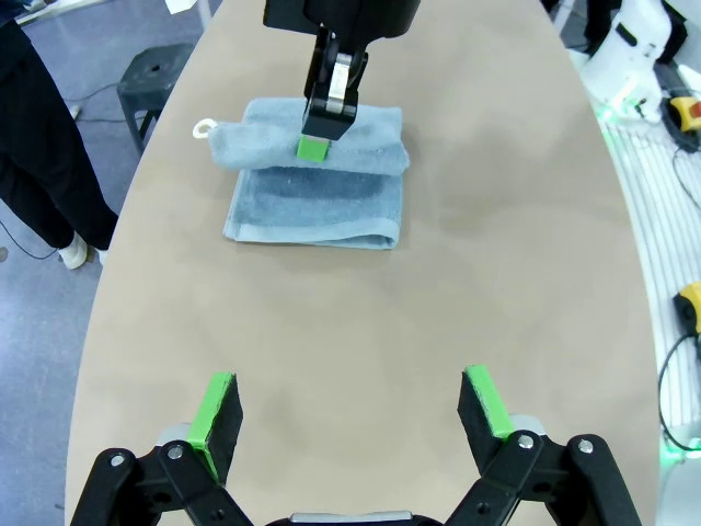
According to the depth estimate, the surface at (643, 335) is 34.7 cm from the camera.
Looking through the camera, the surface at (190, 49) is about 116.7 cm away.
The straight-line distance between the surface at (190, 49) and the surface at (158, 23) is 121.2 cm.
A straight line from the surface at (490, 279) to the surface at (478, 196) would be 9.5 cm long.
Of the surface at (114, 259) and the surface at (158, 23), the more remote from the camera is the surface at (158, 23).
